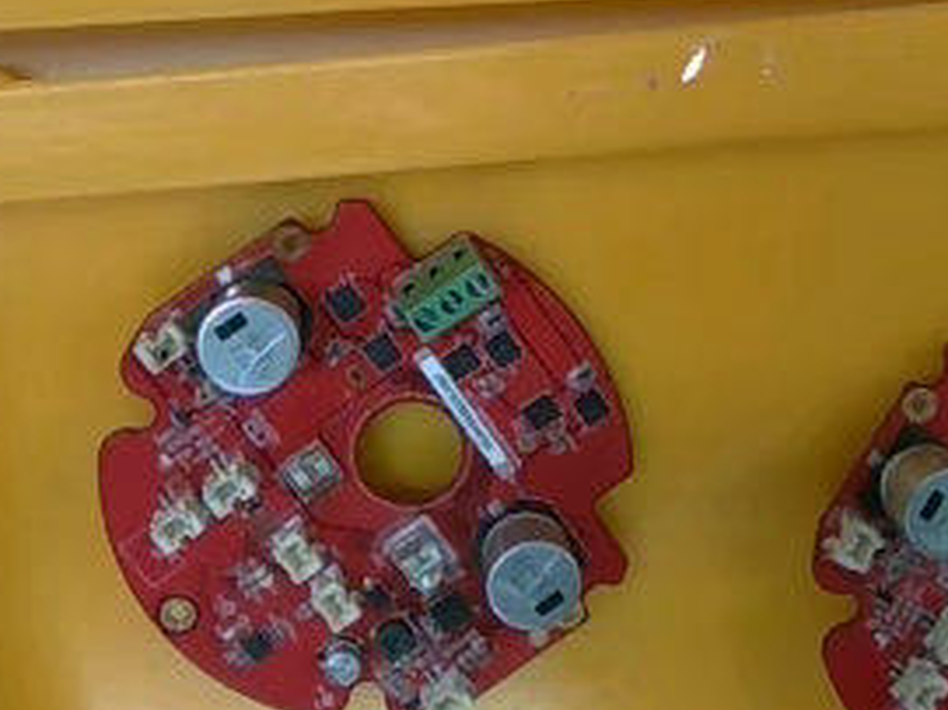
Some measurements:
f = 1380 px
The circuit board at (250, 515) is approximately 9 cm in width.
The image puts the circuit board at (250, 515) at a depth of 24 cm.
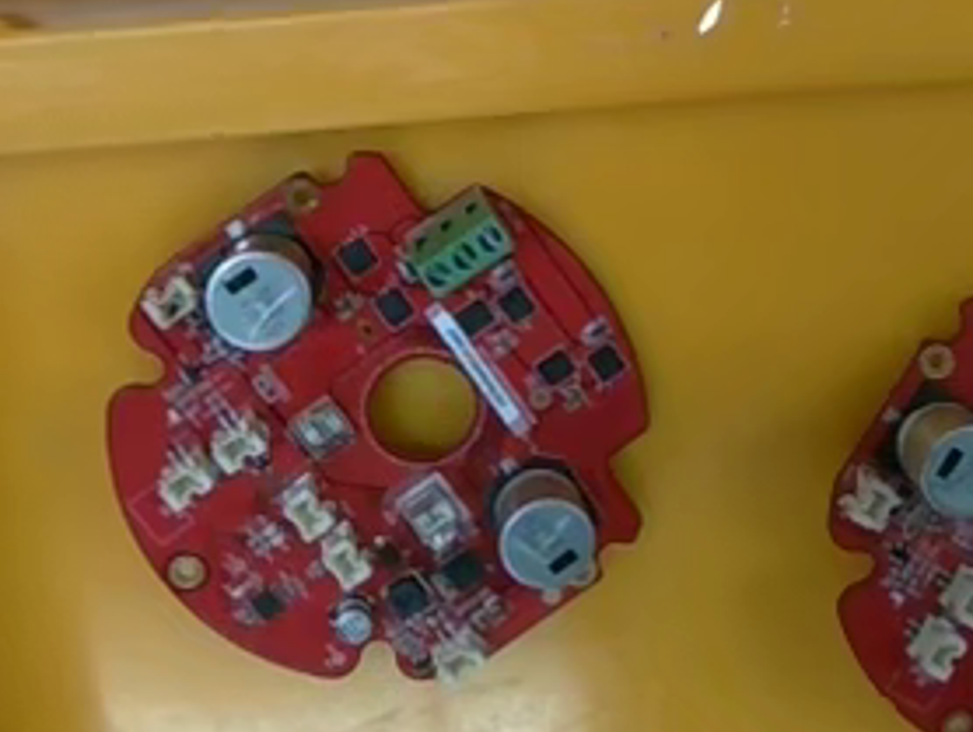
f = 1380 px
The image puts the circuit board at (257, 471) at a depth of 24 cm.
